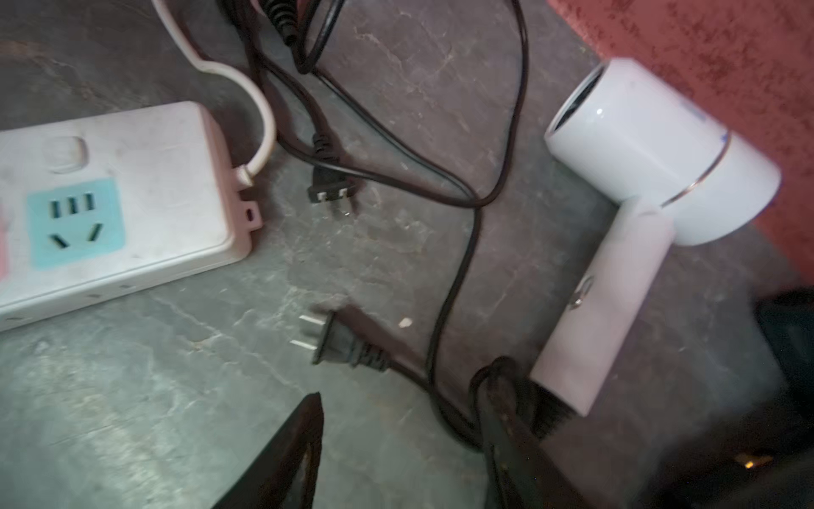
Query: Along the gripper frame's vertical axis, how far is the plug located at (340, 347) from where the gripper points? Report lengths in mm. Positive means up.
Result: -23
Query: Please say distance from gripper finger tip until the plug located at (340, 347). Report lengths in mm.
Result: 66
